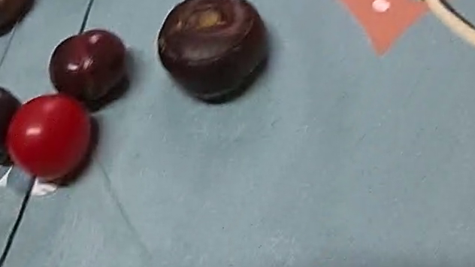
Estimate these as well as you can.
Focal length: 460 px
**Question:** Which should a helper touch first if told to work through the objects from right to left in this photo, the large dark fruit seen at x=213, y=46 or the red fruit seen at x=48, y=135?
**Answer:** the large dark fruit

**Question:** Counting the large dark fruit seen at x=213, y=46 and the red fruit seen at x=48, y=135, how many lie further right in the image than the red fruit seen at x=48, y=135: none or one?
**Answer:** one

